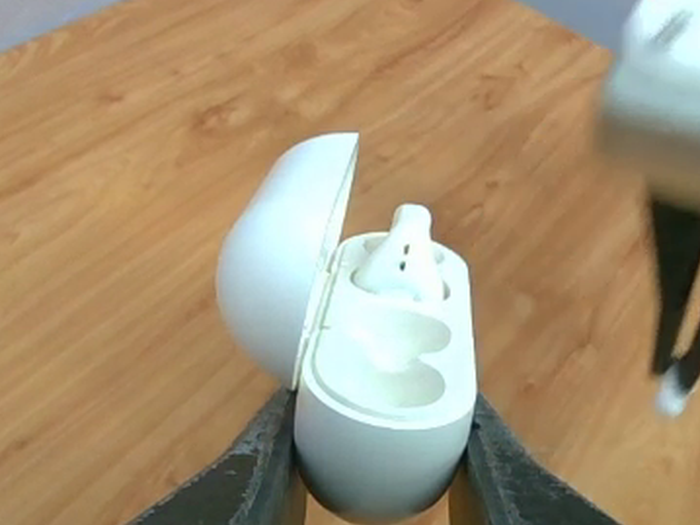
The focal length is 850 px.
Is the breadth of the lid at pixel [285, 231] smaller than 3 cm? (Y/N)

Y.

Where along the depth axis is the white charging case at pixel [371, 352], counting from the camera?

12 cm.

